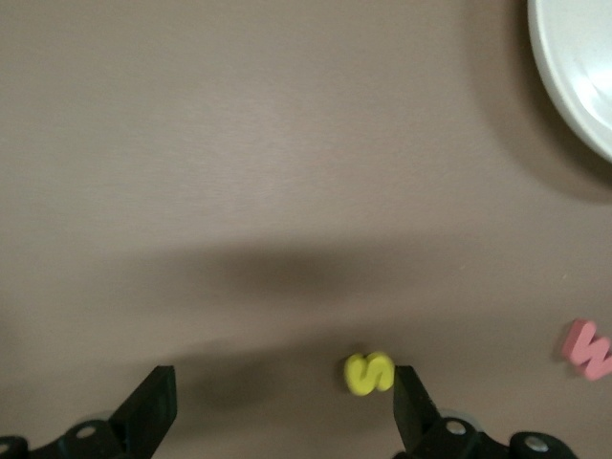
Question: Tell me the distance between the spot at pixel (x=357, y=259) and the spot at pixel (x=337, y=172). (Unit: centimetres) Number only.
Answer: 4.8

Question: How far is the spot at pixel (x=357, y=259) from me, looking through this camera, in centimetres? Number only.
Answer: 20.0

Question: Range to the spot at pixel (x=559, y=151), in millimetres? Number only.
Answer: 212

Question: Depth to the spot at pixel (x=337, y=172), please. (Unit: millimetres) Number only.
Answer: 196

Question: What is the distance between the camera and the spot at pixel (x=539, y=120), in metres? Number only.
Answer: 0.209

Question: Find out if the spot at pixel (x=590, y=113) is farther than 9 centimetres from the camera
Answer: yep

